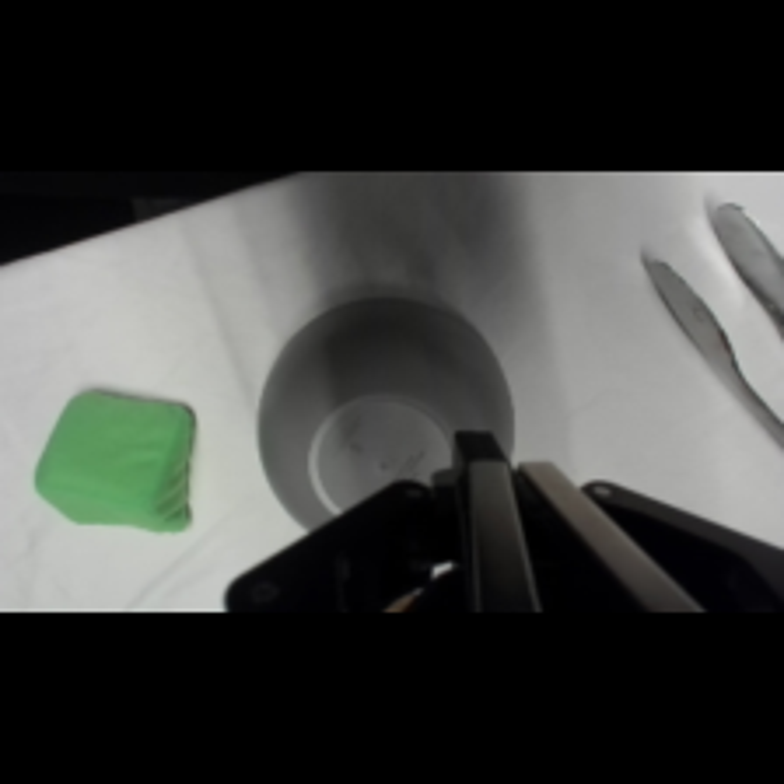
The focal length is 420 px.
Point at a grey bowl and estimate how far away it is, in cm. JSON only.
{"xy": [376, 407], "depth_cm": 22.4}
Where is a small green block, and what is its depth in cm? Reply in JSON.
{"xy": [117, 460], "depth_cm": 26.4}
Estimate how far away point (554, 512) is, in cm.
9.4
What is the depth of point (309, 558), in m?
0.091
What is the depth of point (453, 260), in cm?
26.9
